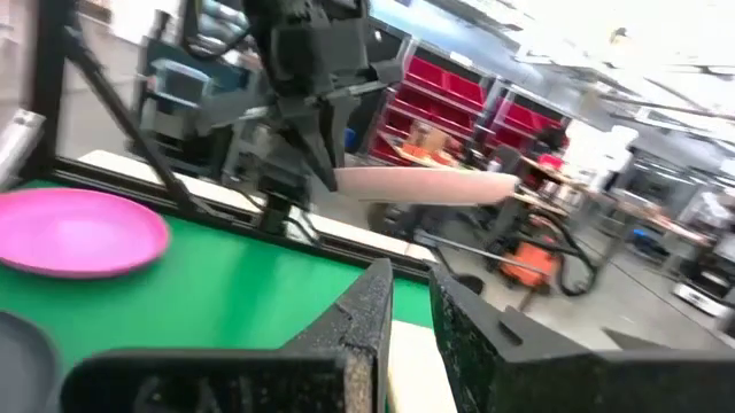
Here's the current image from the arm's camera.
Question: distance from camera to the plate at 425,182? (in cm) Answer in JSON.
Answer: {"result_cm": 29.3}

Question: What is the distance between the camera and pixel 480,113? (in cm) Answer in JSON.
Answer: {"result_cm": 403.1}

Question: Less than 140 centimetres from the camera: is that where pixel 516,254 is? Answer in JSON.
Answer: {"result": false}

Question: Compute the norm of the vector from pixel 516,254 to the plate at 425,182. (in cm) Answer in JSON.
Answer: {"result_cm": 300.5}

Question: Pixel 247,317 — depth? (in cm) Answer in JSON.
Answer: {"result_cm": 45.9}

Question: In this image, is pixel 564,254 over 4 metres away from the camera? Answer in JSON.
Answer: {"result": false}

